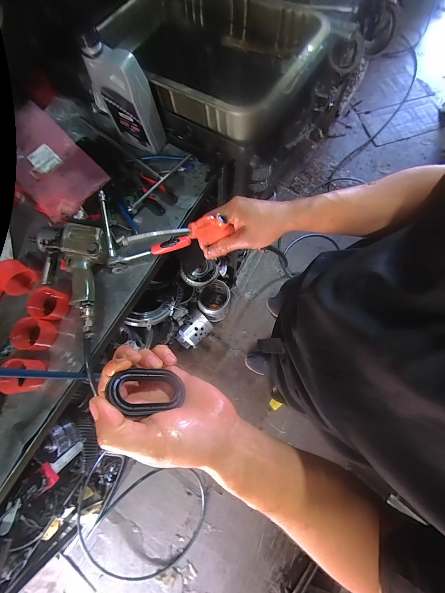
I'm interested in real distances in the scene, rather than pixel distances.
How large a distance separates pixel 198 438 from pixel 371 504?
0.732 ft

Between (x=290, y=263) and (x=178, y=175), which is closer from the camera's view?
(x=178, y=175)

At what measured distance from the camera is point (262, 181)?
37.95 inches

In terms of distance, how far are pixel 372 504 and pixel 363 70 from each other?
1.947 meters

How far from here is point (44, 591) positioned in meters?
1.098

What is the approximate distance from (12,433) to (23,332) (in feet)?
0.660

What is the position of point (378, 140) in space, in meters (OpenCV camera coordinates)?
(0.937, -0.940, 1.518)

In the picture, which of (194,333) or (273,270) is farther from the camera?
(273,270)

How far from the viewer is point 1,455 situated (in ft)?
1.625

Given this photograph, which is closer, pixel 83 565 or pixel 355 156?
pixel 83 565

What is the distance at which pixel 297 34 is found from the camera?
618mm

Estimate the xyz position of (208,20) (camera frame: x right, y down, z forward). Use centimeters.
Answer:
(-4.2, -84.2, 77.0)

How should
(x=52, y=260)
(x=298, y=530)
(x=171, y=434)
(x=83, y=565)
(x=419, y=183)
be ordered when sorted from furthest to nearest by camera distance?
(x=83, y=565), (x=52, y=260), (x=419, y=183), (x=298, y=530), (x=171, y=434)

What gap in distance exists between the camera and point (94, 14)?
77.5 cm

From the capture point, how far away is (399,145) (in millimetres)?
1533

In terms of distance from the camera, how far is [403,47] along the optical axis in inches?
61.73

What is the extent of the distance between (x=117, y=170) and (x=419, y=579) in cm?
82.5

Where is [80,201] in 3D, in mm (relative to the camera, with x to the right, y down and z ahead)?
(-359, -241, 638)

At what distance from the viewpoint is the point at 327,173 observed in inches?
59.25

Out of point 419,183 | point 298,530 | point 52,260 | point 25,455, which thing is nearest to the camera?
point 298,530

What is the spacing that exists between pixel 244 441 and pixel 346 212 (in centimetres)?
31.9

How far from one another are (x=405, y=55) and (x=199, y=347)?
7.298 feet

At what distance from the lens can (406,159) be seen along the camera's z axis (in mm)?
1543
